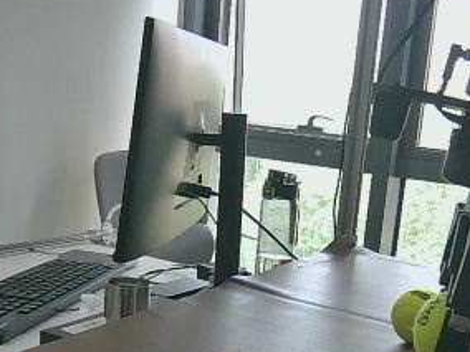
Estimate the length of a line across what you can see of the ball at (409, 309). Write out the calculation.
Actual span: about 5.7 cm
Endpoints: (398, 334), (419, 289)
Span in pixels = sqrt((419 - 398)^2 + (334 - 289)^2) = 50 px
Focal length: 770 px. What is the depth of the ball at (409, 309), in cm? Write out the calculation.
Distance from the camera = focal length * actual span / span in pixels = 770 * 5.7 / 50 = 87.8 cm
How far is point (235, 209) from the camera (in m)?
1.236
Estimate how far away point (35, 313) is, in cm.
114.3
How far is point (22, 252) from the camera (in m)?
1.577
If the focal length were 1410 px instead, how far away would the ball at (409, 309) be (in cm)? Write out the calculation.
Distance from the camera = focal length * actual span / span in pixels = 1410 * 5.7 / 50 = 160.7 cm
